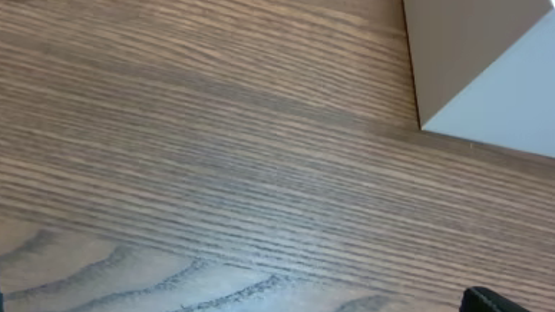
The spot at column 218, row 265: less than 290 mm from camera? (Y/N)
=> Y
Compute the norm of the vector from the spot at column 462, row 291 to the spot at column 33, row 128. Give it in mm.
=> around 199 mm
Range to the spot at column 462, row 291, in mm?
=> around 215 mm
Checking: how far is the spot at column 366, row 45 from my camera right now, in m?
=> around 0.272 m
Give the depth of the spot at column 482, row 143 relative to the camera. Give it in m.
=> around 0.261 m
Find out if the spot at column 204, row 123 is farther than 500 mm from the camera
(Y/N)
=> N
